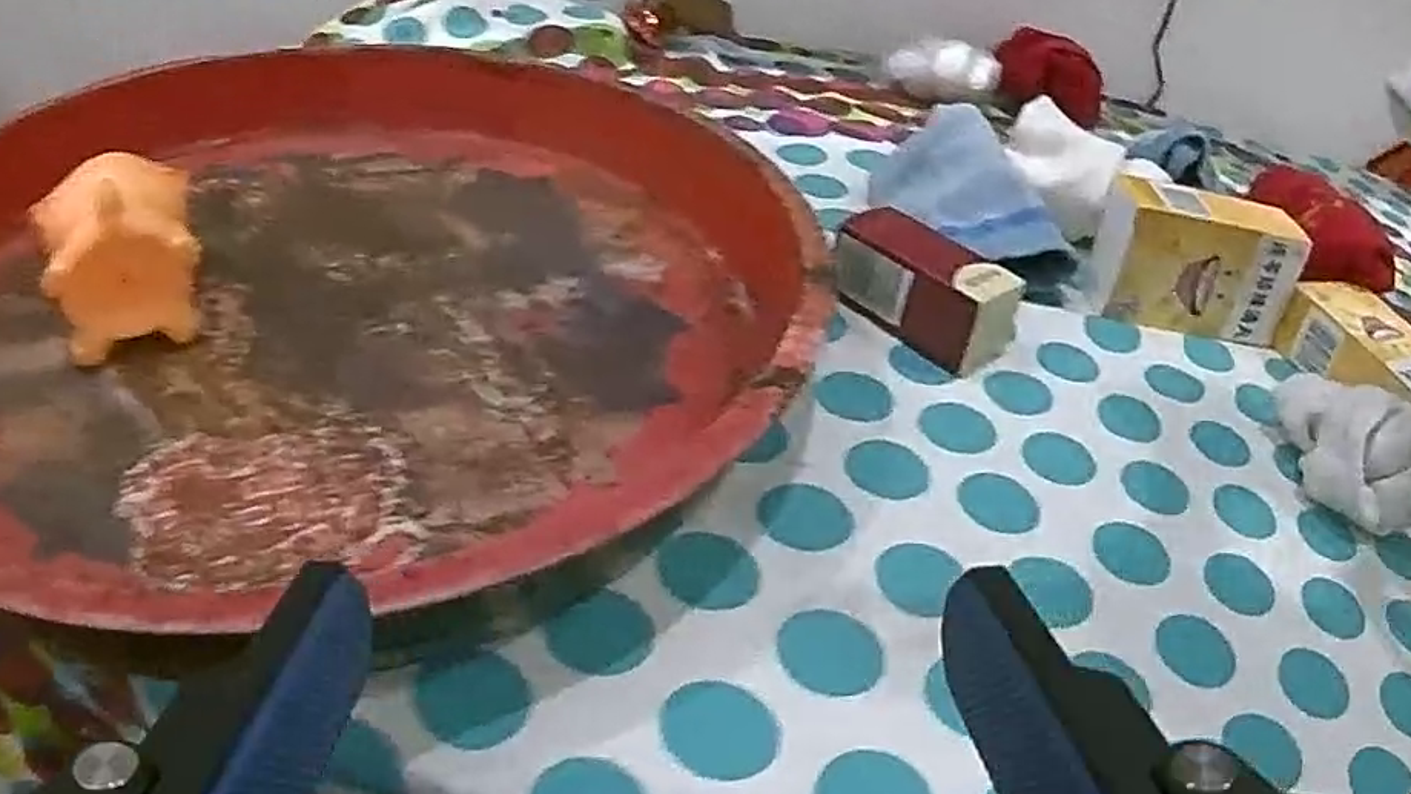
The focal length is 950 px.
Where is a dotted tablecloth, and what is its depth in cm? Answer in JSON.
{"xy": [823, 651], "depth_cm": 20.1}
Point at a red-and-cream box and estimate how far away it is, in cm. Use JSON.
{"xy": [923, 283], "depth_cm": 29.8}
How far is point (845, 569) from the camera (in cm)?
22.4
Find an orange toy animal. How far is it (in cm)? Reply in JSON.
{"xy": [125, 252], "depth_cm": 24.5}
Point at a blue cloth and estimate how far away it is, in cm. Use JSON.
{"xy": [961, 175], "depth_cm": 35.2}
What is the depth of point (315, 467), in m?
0.233
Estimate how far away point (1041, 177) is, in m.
0.373
